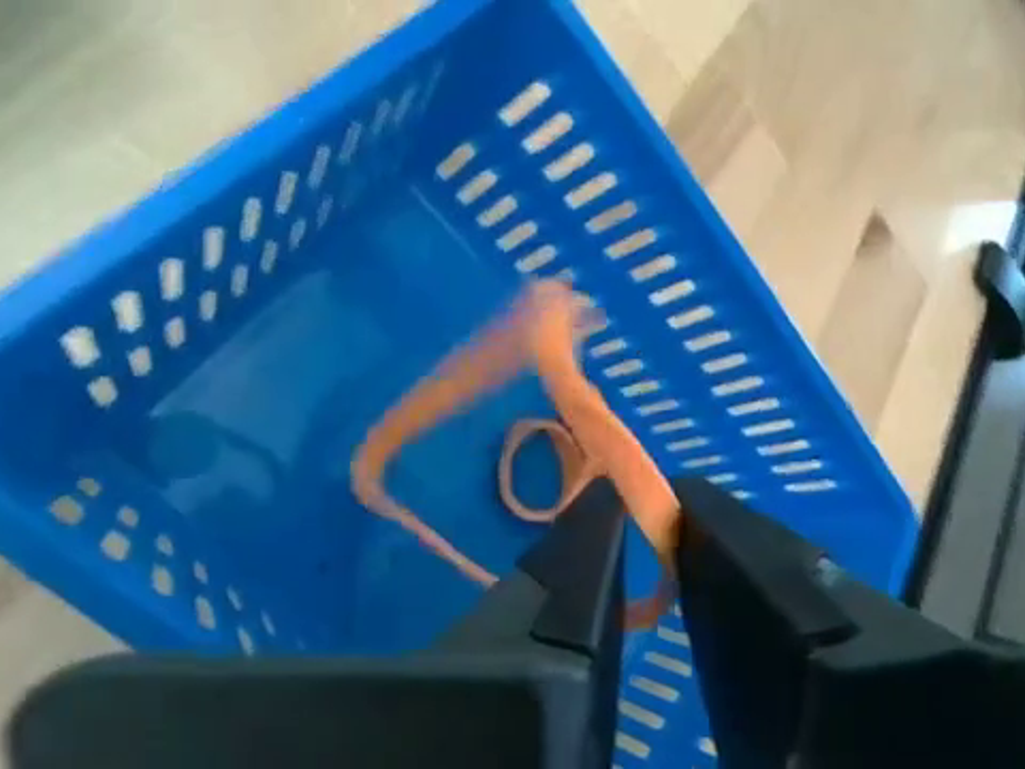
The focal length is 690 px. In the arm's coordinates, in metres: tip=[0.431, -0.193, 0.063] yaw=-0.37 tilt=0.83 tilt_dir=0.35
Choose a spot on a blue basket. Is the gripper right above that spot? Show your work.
Blue basket: at (133, 415)
Spot straight below the gripper: (453, 509)
Gap right in the image ≈ -0.063 m
Gap up in the image ≈ 0.016 m
Image right, in the arm's axes = (cos(yaw), sin(yaw)) = (cos(-0.37), sin(-0.37)) = (0.932, -0.362)
Image up, in the arm's axes = (-sin(yaw), cos(yaw)) = (0.362, 0.932)
Move = gap right × image right + gap up × image up = -0.063 × (0.932, -0.362) + 0.016 × (0.362, 0.932) = (-0.053, 0.038) m
New position = tip + move = (0.431, -0.193) + (-0.053, 0.038) = (0.378, -0.155) m
Length of the move = √((-0.053)² + 0.038²) = 0.065 m
Lined up (within 0.02 m)? 0.065 ≥ 0.02, so no
